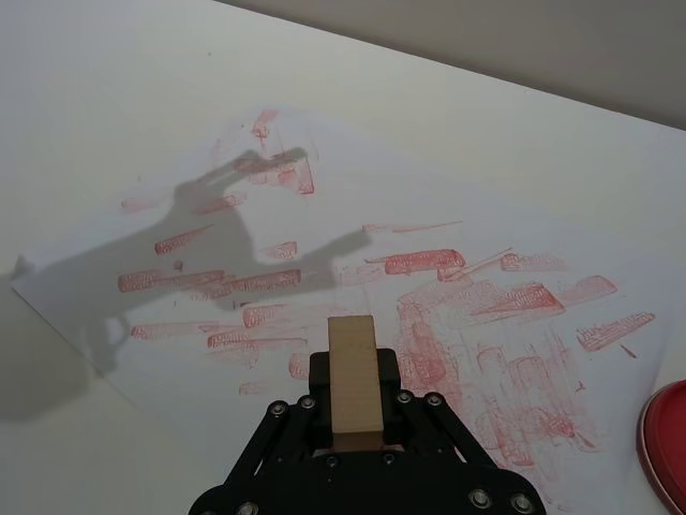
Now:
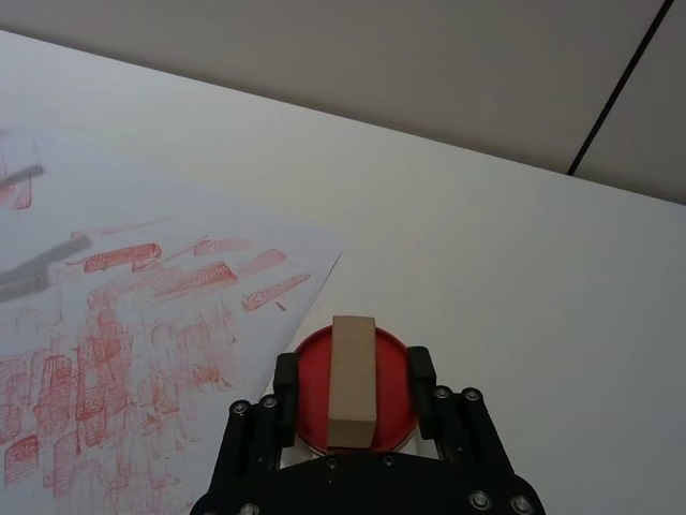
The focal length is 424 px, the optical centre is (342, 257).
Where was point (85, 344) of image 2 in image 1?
[405, 359]
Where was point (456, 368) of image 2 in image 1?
out of view
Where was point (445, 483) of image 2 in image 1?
on the gripper
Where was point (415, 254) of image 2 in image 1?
out of view
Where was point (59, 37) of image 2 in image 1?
[304, 14]
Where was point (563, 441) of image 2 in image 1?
out of view
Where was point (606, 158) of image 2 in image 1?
out of view
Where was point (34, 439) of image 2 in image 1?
hidden
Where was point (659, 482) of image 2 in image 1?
out of view
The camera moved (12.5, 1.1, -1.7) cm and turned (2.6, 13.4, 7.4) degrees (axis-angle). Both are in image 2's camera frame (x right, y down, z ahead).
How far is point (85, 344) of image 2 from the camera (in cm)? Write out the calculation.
In image 1: (405, 359)
Lens distortion: small
With the camera's turn undone = (405, 359) rotated by (-2.6, -13.4, -7.4) degrees = (320, 376)
Parallax in x = 320 − 85 = 235 px
Pixels from centre = 320 − 342 = -22 px
Depth = (focal length × move right − pixels from centre × move ahead) / parallax = (424 × 12.5 − (-22) × (-1.7)) / 235 = (5300 − 37.4) / 235 = 5262.6 / 235 = 22.4 cm
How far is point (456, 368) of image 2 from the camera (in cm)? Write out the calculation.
In image 1: out of view, so can't triangulate
Estimated depth ≈ 21.5 cm
